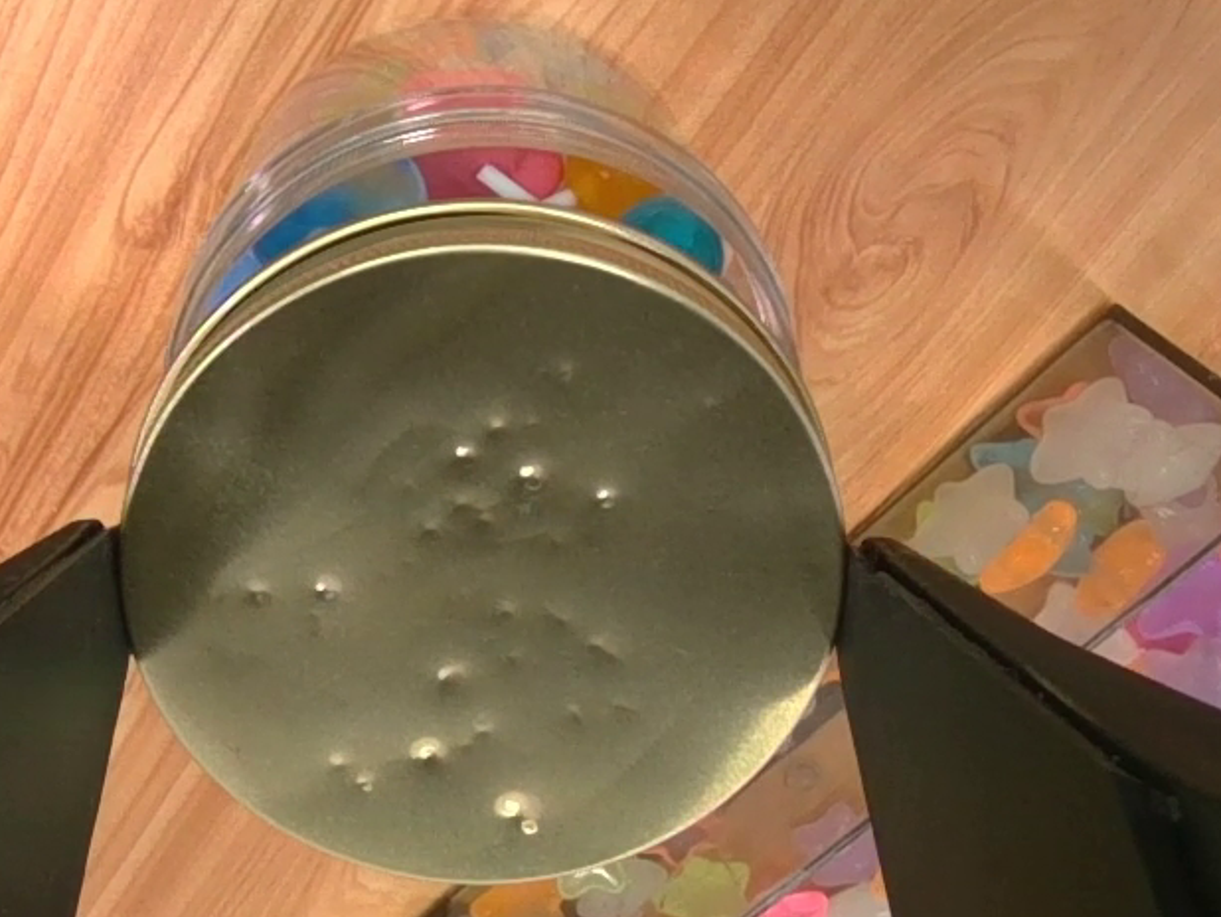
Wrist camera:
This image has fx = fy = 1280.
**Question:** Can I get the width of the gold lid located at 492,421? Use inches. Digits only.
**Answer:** 3.0

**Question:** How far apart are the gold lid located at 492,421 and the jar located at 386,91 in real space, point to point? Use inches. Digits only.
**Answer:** 2.3

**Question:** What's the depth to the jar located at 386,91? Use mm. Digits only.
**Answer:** 167

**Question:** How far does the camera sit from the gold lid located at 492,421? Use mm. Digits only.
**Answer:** 132

